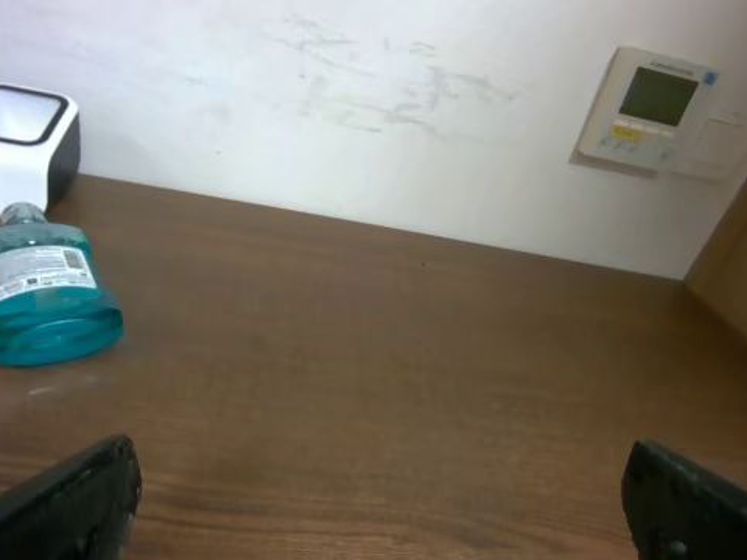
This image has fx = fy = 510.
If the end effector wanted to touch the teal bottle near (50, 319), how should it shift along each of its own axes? Left by 20.4 cm, then down by 8.0 cm, then forward by 19.7 cm
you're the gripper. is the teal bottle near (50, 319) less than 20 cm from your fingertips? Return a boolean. False
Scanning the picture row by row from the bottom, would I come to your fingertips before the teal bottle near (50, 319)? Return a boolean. True
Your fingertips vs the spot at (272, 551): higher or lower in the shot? Higher
